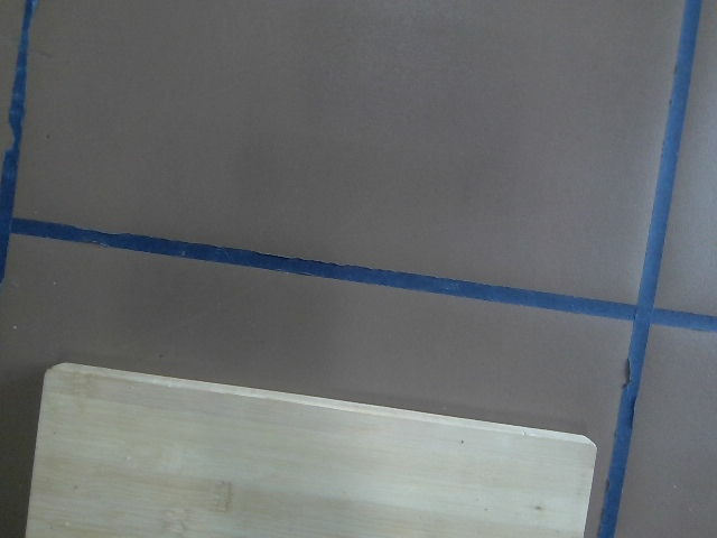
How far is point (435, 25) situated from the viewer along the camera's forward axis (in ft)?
1.046

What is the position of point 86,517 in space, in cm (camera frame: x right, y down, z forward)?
(-16.3, 15.0, 30.9)

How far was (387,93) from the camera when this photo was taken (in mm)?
320

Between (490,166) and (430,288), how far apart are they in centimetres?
8.4

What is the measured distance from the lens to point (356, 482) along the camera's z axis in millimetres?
311

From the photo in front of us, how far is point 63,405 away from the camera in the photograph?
30.8 cm

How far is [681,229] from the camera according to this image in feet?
1.056

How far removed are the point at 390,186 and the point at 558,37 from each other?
13.8cm

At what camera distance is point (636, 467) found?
1.068 ft

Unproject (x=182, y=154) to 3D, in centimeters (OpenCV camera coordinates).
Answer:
(-11.0, -7.0, 32.0)

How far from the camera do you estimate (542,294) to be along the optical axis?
0.323 metres

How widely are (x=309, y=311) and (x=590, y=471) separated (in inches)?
7.73

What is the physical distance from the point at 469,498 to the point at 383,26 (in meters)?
0.292

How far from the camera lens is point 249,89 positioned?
0.320m

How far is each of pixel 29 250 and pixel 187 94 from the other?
0.138 metres

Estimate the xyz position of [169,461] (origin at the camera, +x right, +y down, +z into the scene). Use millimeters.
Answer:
(-114, 116, 309)

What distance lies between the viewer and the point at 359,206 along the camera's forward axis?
32.2cm

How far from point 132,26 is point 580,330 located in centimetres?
33.5
